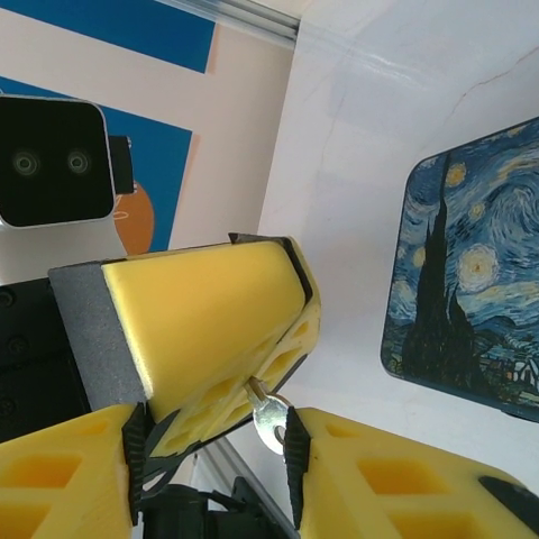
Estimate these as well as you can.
Q: Does the painted tin @ <483, 270> appear on the right-hand side relative to the gripper? Yes or no?
A: yes
Q: How far does the hand have to reach forward to get level with the painted tin @ <483, 270>?
A: about 114 mm
